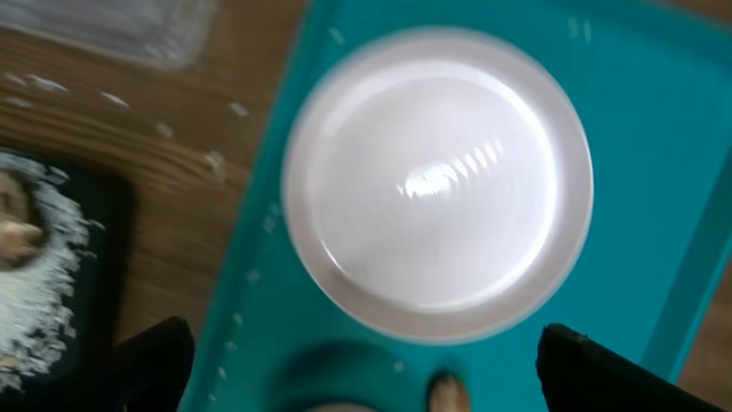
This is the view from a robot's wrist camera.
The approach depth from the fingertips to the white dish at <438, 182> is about 15.6 centimetres.
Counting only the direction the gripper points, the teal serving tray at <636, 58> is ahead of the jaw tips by 19.2 centimetres.
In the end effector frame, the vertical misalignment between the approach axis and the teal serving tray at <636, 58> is 5.3 centimetres up.
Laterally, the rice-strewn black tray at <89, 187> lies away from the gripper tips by 18.3 centimetres to the left.
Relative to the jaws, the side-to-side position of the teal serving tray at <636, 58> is 17.9 centimetres to the right.
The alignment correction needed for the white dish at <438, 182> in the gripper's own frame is 4.7 centimetres to the right and 2.1 centimetres down.
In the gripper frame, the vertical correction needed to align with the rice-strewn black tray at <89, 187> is 2.3 centimetres down.
